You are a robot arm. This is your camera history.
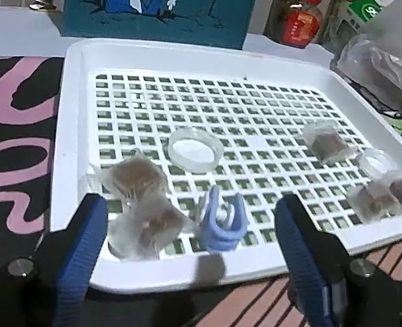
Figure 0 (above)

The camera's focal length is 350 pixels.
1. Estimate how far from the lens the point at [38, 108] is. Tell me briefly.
It's roughly 10.6 inches from the lens.
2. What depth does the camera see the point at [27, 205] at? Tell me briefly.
Roughly 7.8 inches.
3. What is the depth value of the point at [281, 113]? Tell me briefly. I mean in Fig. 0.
Depth: 13.5 inches.
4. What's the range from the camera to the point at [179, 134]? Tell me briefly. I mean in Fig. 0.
Maybe 10.7 inches.
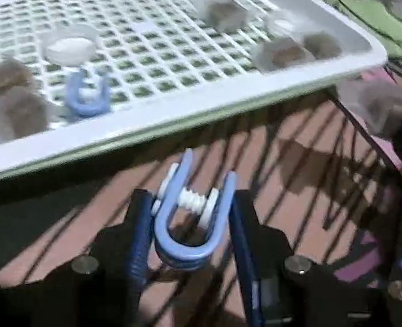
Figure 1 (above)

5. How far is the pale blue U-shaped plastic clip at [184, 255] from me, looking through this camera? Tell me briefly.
It's roughly 4.1 inches from the lens.
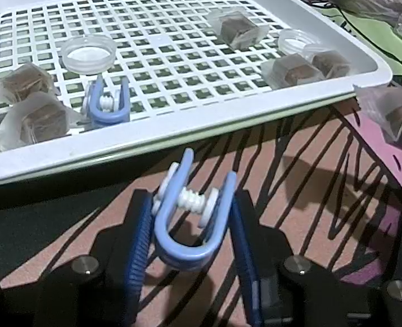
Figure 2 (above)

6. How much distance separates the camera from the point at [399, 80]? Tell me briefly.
11.9 inches.
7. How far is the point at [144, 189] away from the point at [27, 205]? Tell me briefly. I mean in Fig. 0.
Around 3.0 inches.
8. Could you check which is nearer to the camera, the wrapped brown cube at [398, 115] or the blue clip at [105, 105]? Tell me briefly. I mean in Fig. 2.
The closer one is the wrapped brown cube.
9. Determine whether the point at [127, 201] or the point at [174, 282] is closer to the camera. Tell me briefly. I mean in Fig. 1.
The point at [174, 282] is closer.
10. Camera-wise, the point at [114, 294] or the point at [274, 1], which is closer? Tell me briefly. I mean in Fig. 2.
The point at [114, 294] is closest.
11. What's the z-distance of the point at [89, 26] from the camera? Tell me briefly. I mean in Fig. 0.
About 15.8 inches from the camera.
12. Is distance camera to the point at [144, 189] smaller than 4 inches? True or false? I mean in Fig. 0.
False.
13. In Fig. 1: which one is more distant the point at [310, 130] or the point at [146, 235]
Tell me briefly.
I'd go with the point at [310, 130].
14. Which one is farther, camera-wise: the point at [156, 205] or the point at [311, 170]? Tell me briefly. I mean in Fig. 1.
That's the point at [311, 170].
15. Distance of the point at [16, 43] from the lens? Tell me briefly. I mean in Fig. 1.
Depth: 8.9 inches.
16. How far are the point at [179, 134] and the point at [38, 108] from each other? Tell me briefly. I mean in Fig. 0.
Just about 4.9 inches.
